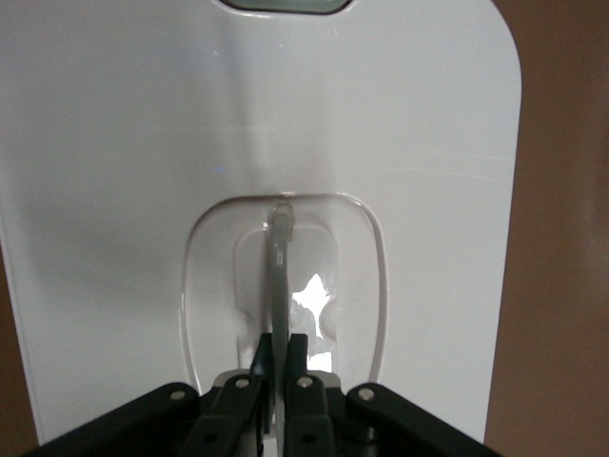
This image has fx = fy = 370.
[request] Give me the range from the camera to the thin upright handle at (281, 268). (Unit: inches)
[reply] 7.1 inches
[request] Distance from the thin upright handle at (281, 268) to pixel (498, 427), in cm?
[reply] 42.1 centimeters
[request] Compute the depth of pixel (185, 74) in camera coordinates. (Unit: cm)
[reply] 18.6 centimeters
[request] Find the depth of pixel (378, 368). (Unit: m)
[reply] 0.249 meters
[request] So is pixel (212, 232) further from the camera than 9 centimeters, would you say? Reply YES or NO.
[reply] YES
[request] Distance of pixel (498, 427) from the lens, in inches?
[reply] 17.5 inches
